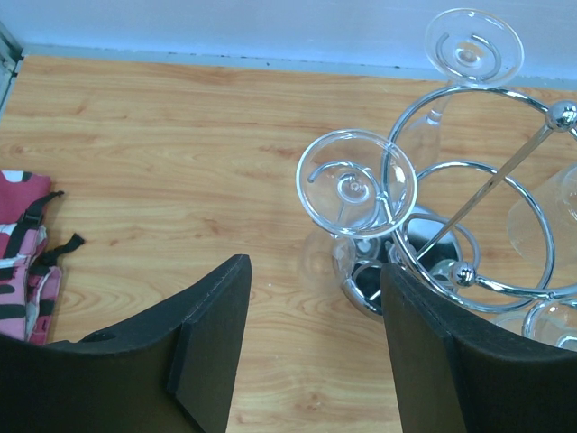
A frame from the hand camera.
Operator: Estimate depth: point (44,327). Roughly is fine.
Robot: 0.41 metres
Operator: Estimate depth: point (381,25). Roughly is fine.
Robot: 0.51 metres
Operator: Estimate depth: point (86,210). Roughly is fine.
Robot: 0.48 metres
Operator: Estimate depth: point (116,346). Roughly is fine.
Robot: 0.07 metres
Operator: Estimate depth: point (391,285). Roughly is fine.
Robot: 0.12 metres
